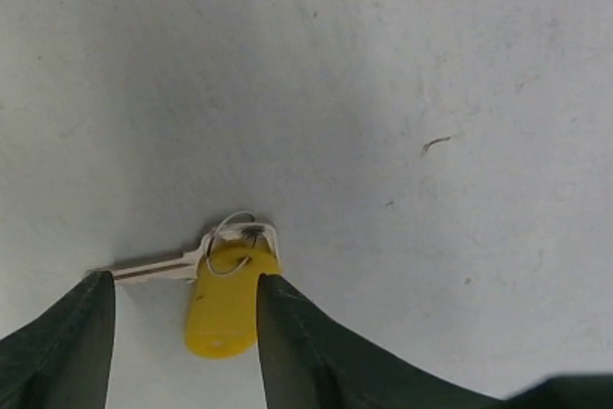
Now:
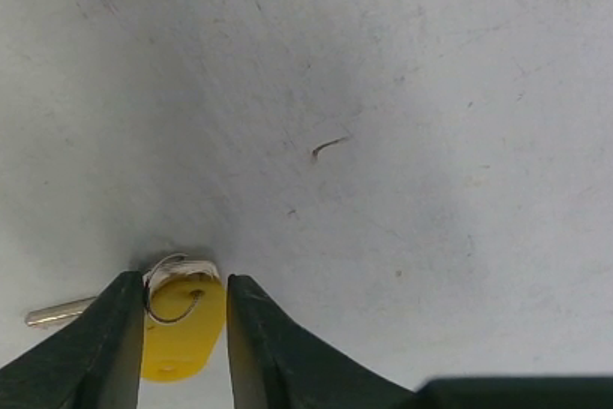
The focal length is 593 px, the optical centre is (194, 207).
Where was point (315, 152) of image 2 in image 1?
[427, 146]
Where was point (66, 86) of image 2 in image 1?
[226, 46]
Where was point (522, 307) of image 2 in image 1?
[569, 333]
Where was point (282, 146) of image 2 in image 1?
[399, 135]
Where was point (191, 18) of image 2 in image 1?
out of view
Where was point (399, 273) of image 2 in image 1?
[468, 280]
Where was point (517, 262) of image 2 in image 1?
[576, 285]
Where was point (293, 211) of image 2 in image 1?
[390, 203]
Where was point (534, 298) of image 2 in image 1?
[582, 325]
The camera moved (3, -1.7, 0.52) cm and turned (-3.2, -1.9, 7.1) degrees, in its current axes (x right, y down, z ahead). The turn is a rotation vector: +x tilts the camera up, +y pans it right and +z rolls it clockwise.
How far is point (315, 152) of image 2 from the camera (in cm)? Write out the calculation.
In image 1: (427, 146)
Lens distortion: small
With the camera's turn undone = (427, 146) rotated by (3.2, 1.9, -7.1) degrees = (440, 81)
Disparity in x = 440 - 315 = 125 px
Pixels from centre = 440 - 194 = 246 px
Depth = (focal length * move right - pixels from centre * move ahead) / disparity = (593 * 3 - 246 * 0.52) / 125 = (1779 - 127.92) / 125 = 1651.08 / 125 = 13.2 cm
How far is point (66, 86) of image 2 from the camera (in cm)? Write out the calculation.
In image 1: (226, 46)
Lens distortion: small
With the camera's turn undone = (226, 46) rotated by (3.2, 1.9, -7.1) degrees = (224, 6)
Disparity in x = 224 - 66 = 158 px
Pixels from centre = 224 - 194 = 30 px
Depth = (focal length * move right - pixels from centre * move ahead) / disparity = (593 * 3 - 30 * 0.52) / 158 = (1779 - 15.6) / 158 = 1763.4 / 158 = 11.2 cm
